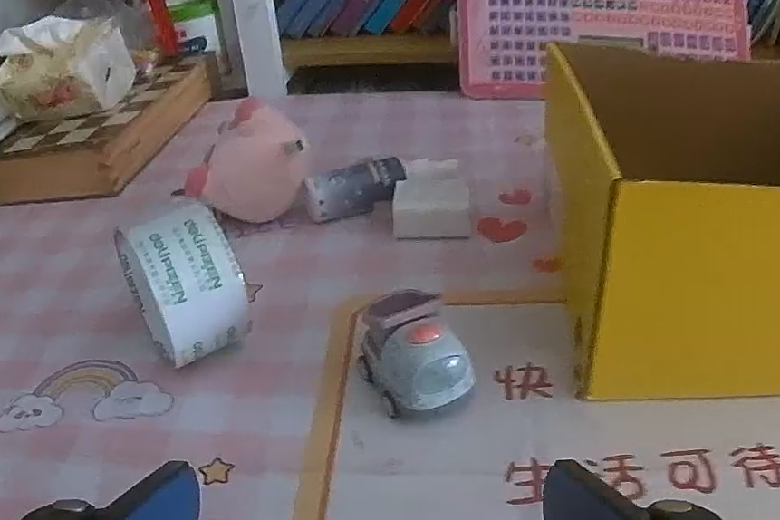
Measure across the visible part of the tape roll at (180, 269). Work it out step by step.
Actual size ≈ 7.4 cm
Edge pixels: (157, 217), (217, 350)
Apparent size = √((217 − 157)² + (350 − 217)²) = 146 px
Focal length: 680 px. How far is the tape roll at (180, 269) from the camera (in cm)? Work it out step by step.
Depth = focal length × actual size / apparent size = 680 × 7.4 / 146 = 34.5 cm
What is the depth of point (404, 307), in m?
0.320
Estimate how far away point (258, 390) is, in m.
0.343
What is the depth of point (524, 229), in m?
0.448
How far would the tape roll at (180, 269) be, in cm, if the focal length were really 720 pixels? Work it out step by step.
Depth = focal length × actual size / apparent size = 720 × 7.4 / 146 = 36.5 cm
